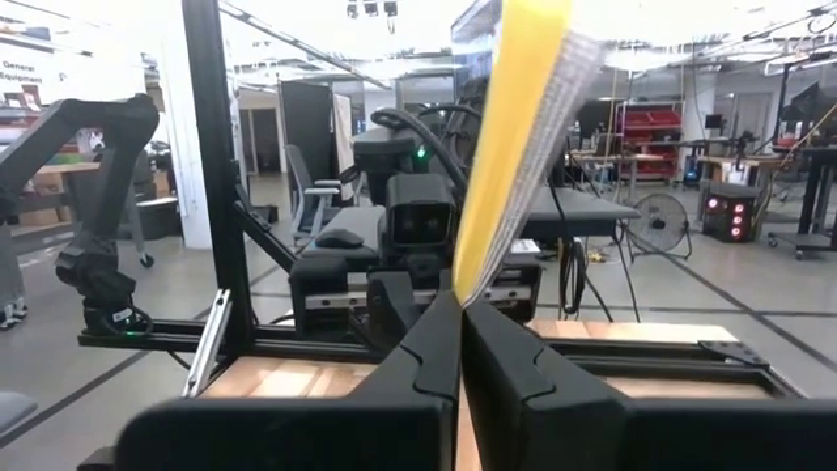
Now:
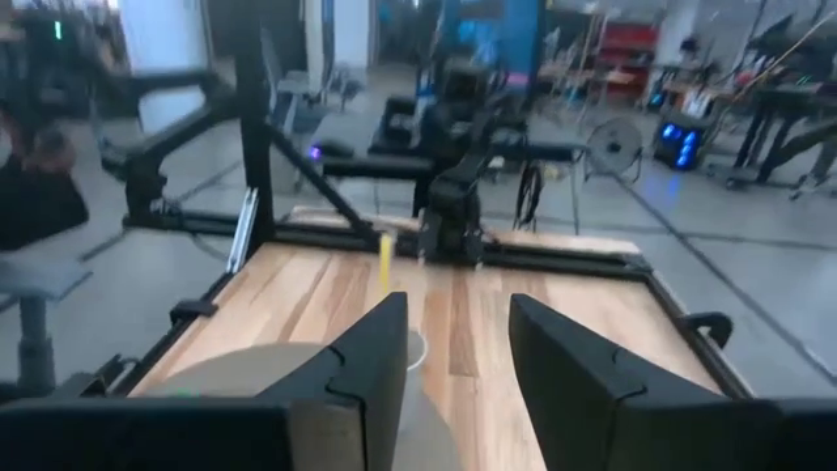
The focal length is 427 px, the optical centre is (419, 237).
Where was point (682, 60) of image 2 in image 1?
[709, 136]
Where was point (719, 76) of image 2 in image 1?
[755, 145]
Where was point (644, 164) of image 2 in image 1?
[693, 239]
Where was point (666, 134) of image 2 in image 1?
[711, 207]
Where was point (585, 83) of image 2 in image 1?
[613, 165]
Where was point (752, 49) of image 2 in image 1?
[785, 116]
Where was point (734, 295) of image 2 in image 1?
out of view
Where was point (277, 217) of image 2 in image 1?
[263, 323]
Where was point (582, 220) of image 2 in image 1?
[639, 304]
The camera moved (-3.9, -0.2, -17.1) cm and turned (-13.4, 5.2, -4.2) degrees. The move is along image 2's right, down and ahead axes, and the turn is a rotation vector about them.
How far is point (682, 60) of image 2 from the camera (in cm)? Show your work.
Same point in image 1: (709, 136)
Lens distortion: small
Corrected for the turn = (709, 136) rotated by (13.4, -5.2, 4.2) degrees = (686, 53)
Disparity in y = 53 - 60 = -7 px, too small to triangulate
Estimated depth: about 434.3 cm
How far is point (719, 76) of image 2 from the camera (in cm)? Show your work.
Same point in image 1: (755, 145)
Lens distortion: small
Corrected for the turn = (755, 145) rotated by (13.4, -5.2, 4.2) degrees = (727, 68)
Disparity in x = 727 - 719 = 8 px, too small to triangulate
Estimated depth: about 427.7 cm
